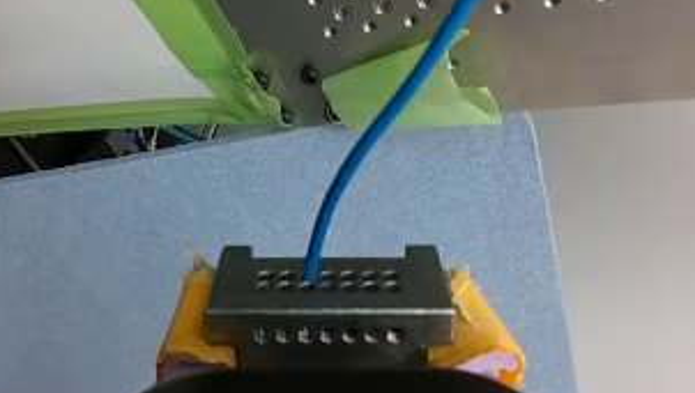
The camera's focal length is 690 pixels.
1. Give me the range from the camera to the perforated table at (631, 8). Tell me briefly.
Around 11.3 inches.
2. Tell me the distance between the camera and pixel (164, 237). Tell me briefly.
19.0 inches or so.
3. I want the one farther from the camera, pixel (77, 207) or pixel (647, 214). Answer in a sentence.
Pixel (647, 214) is farther.
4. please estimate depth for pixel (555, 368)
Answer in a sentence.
That's 21.7 inches.
